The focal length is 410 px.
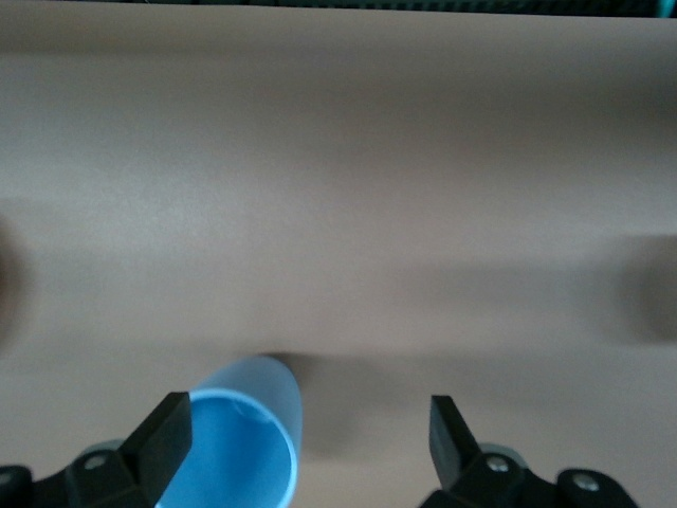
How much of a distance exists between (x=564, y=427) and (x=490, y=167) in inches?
7.71

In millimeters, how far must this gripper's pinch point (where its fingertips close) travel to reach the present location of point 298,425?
95

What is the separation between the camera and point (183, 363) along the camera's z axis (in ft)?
1.000

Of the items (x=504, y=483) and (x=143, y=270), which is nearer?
(x=504, y=483)

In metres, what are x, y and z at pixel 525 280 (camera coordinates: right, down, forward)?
(0.132, 0.018, 0.292)

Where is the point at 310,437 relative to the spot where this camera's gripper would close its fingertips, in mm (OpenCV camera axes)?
(-12, 76, 140)

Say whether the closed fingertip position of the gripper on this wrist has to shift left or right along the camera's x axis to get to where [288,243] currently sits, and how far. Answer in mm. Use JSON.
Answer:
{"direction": "left", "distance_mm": 27}

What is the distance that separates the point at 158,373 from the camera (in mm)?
306

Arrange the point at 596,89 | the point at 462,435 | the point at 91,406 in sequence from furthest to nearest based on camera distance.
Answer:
1. the point at 91,406
2. the point at 596,89
3. the point at 462,435

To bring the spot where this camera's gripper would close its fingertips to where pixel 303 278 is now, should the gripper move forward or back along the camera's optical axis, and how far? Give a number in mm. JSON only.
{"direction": "forward", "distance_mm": 134}

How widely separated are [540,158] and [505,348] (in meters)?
0.138

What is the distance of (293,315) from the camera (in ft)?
0.983

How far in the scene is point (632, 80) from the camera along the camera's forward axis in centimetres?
28.2

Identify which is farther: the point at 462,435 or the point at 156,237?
the point at 156,237

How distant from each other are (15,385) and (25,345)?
0.107ft

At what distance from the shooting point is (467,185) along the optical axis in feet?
0.952

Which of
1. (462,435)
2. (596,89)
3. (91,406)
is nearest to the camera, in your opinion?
(462,435)

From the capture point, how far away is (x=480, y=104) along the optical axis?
28.7 centimetres

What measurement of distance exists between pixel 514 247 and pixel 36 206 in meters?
0.353

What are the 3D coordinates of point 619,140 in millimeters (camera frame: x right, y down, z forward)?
(195, -81, 285)

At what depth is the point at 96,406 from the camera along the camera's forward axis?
0.309 m

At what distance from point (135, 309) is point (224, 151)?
0.442ft

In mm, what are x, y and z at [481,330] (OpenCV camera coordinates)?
(101, 54, 295)

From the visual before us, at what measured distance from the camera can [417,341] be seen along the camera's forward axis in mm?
297

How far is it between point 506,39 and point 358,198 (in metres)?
0.151

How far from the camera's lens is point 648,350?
0.291m

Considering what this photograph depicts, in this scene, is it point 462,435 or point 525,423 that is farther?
point 525,423
